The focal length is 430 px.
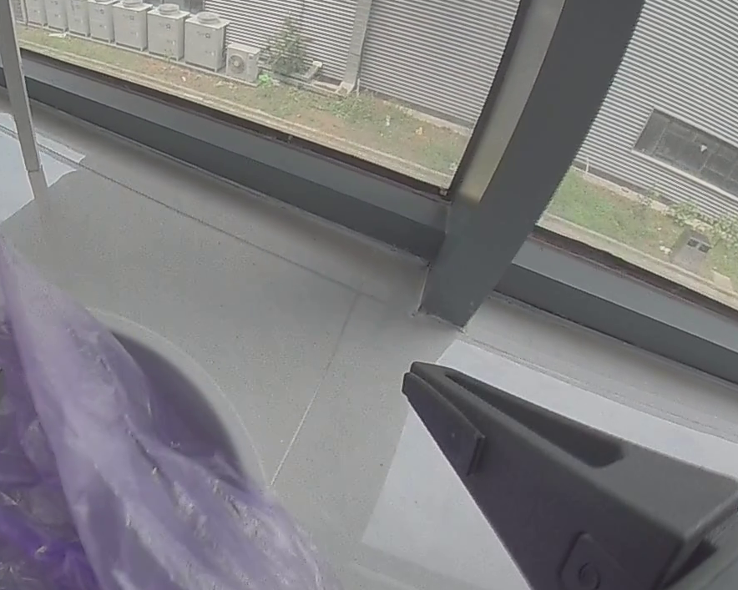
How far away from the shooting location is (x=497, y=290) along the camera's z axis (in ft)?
2.138

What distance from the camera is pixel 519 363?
23.31 inches

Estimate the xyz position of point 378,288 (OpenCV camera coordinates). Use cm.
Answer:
(1.3, -0.8, 60.4)

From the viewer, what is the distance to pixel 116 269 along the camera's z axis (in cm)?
49.0

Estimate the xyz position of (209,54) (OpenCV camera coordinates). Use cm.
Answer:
(-23.2, -37.1, 57.3)

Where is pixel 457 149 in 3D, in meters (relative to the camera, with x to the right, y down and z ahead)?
(0.131, -0.193, 0.607)

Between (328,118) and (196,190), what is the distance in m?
0.232

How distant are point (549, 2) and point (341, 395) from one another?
1.448 feet

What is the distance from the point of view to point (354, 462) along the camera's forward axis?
458 millimetres

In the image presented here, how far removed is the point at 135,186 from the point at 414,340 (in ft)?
1.499

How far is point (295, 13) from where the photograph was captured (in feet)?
1.671

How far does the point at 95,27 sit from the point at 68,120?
190mm

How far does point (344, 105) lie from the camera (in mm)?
596

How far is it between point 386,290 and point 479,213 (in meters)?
0.177

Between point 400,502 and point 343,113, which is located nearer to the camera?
point 400,502

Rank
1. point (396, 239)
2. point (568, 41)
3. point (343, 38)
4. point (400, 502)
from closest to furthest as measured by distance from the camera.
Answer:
point (568, 41) < point (400, 502) < point (343, 38) < point (396, 239)

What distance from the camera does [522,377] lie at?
57.9cm

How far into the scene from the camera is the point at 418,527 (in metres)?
0.437

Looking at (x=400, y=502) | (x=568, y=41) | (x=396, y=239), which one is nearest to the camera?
(x=568, y=41)

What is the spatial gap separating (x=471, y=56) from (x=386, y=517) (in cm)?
51.8

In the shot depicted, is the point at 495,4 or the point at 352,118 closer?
the point at 495,4

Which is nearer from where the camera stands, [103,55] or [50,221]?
[50,221]

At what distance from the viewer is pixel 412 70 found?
0.540 metres
